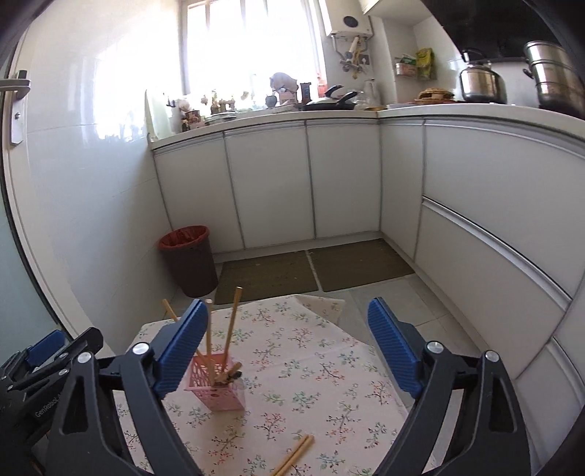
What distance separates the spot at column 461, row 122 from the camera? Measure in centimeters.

Approx. 47.4 cm.

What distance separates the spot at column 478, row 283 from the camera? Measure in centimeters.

Approx. 53.3 cm.

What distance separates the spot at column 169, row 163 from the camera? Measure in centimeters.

Approx. 100.5 cm.

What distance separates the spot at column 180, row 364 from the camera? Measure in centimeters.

Approx. 7.5 cm.

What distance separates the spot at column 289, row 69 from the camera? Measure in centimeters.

Approx. 136.5 cm.

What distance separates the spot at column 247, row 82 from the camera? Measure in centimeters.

Approx. 138.1 cm.

